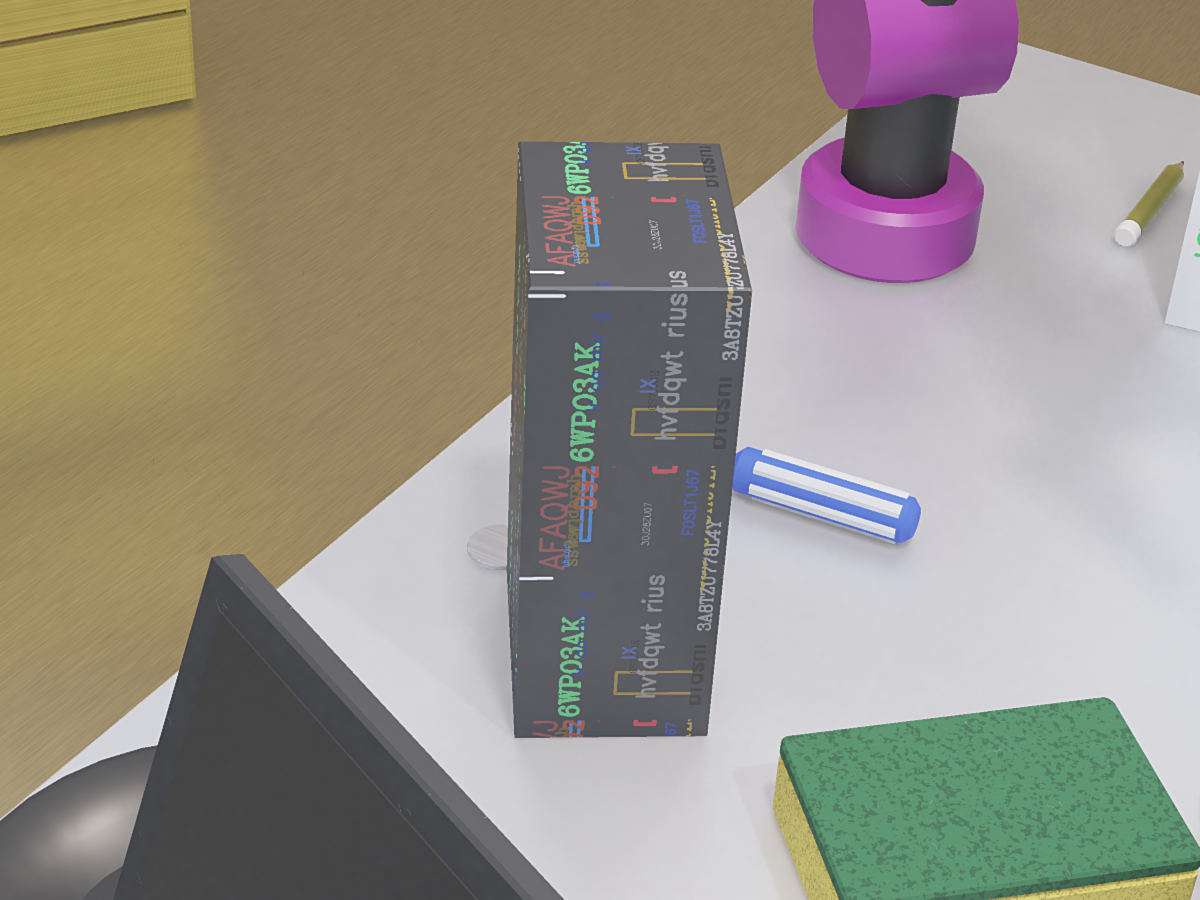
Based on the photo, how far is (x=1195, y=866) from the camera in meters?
0.674

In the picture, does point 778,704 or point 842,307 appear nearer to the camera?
point 778,704

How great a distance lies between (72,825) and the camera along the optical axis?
68.8 cm

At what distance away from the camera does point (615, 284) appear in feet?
2.113

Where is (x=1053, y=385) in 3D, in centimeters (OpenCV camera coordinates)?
(18.8, -2.7, 93.0)

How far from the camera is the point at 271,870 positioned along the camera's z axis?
0.458 m

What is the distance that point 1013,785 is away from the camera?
0.693 metres

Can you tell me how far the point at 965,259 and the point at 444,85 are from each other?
78.00 inches

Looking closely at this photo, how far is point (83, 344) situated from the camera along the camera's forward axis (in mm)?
2386

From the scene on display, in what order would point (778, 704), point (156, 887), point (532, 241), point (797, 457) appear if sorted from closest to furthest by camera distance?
point (156, 887), point (532, 241), point (778, 704), point (797, 457)

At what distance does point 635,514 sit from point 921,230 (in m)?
0.327

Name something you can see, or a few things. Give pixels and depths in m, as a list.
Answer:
- screwdriver (826,495): 0.836 m

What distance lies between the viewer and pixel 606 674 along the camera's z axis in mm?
730

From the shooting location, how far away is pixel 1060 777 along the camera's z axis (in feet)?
2.287

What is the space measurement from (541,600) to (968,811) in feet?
0.483

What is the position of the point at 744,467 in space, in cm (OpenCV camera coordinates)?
(5.5, 0.7, 84.7)

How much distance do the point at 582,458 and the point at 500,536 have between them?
0.515 ft

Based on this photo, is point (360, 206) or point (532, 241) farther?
point (360, 206)
